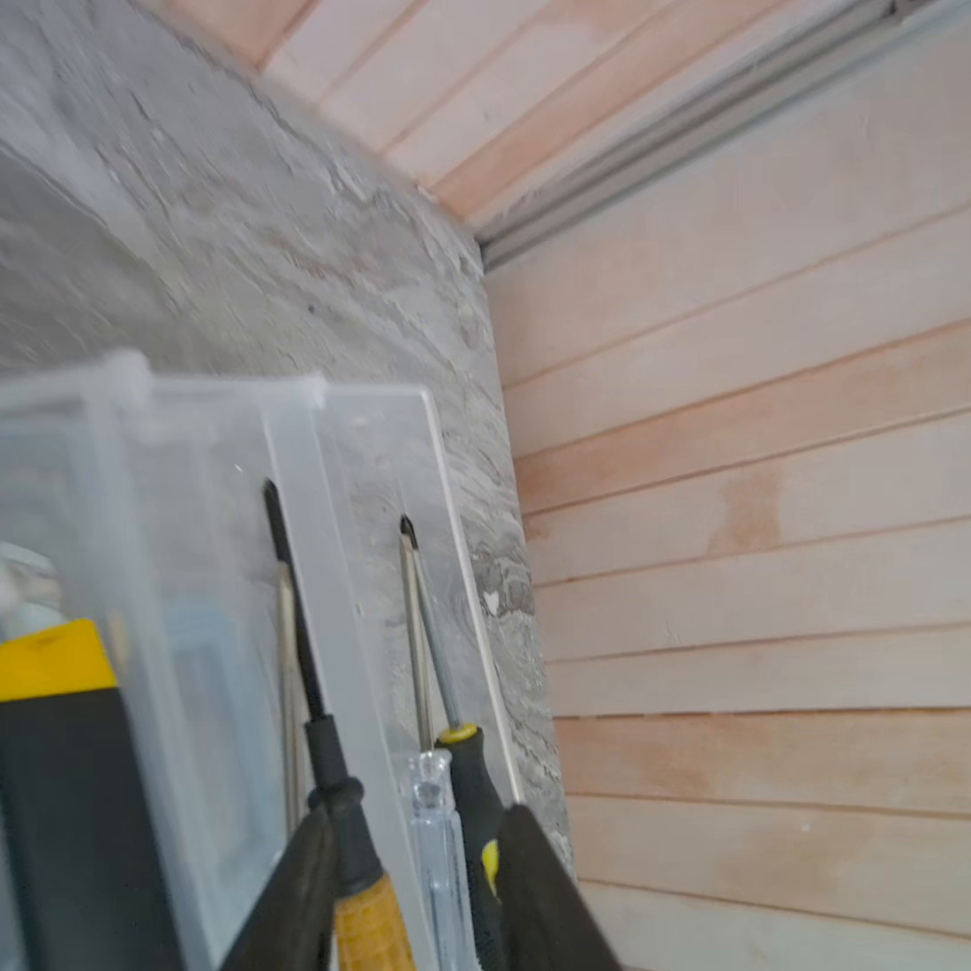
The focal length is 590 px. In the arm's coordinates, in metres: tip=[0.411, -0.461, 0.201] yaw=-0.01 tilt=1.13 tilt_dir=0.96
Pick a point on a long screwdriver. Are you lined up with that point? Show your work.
Long screwdriver: pixel (376, 964)
Where the gripper would land if lowered vertically: (127, 820)
Gap right in the picture ≈ 0.055 m
Gap up in the picture ≈ -0.034 m
Picture right, in the arm's axes = (cos(yaw), sin(yaw)) = (cos(-0.01), sin(-0.01)) = (1.000, -0.010)
Picture up, in the arm's axes = (-sin(yaw), cos(yaw)) = (0.010, 1.000)
Move = gap right × picture right + gap up × picture up = 0.055 × (1.000, -0.010) + (-0.034) × (0.010, 1.000) = (0.055, -0.035) m
Target = tip + move = (0.411, -0.461) + (0.055, -0.035) = (0.466, -0.496) m
Distance to move = √(0.055² + (-0.035)²) = 0.065 m
Lined up (within 0.02 m)? 0.065 ≥ 0.02, so no
